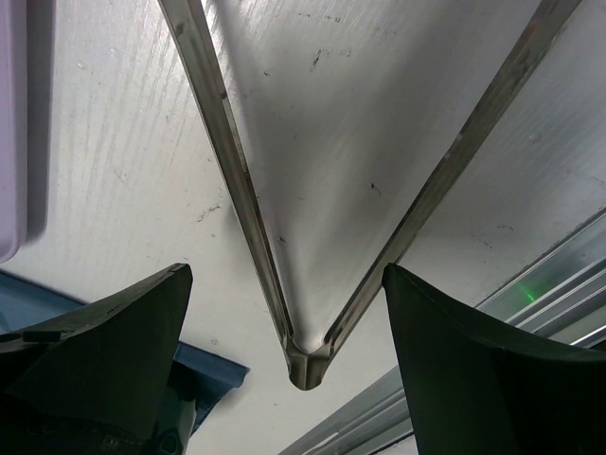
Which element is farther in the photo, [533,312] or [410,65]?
[533,312]

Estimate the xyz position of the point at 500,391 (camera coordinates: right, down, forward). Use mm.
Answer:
(35, 28, 65)

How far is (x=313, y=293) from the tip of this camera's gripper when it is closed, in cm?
5.3

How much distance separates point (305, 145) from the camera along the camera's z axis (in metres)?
0.147

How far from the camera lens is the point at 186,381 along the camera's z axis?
0.250 m

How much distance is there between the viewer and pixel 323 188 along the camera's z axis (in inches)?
6.20

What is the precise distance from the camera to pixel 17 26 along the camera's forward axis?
0.128 meters

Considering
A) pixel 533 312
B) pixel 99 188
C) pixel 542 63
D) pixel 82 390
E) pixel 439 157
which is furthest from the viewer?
pixel 533 312

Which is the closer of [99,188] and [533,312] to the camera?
[99,188]

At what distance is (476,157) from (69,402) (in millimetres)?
147

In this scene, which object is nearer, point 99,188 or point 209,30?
point 209,30

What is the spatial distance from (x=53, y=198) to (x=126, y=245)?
0.040 m

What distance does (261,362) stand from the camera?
0.245 meters

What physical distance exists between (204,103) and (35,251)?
0.459 ft

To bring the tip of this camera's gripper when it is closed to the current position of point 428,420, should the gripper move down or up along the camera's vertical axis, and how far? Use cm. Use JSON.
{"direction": "down", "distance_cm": 3.5}

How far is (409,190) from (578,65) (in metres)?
0.068

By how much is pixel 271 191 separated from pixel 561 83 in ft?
0.368

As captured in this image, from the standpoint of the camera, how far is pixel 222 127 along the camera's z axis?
5.65 inches

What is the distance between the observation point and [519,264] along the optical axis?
0.564 feet

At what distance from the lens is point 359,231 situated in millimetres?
170

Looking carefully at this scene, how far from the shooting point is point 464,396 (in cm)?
8.0

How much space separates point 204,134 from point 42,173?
84 mm

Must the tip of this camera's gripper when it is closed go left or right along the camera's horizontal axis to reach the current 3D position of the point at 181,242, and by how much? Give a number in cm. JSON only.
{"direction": "left", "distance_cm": 5.5}

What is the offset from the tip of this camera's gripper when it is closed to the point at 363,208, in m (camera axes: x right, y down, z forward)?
(0.032, -0.028, 0.012)

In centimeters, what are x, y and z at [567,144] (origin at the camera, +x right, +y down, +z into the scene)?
(9.7, -3.3, 13.5)

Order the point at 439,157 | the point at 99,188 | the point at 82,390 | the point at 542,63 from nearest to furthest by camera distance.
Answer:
the point at 82,390 → the point at 542,63 → the point at 439,157 → the point at 99,188

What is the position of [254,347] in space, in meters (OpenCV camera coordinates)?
(-0.031, 0.072, 0.235)
